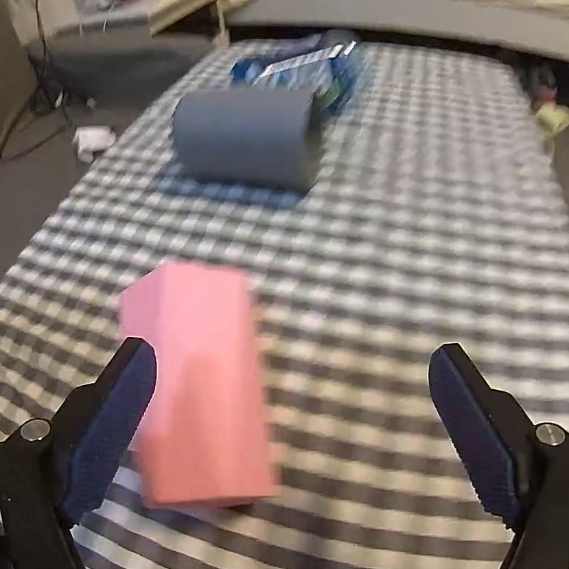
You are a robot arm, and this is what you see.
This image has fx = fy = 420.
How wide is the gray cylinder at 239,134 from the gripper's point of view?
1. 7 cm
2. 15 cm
1. 7 cm
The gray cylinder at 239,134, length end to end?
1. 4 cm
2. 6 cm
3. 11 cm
3. 11 cm
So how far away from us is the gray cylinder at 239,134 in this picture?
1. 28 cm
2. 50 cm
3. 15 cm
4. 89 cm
1. 28 cm
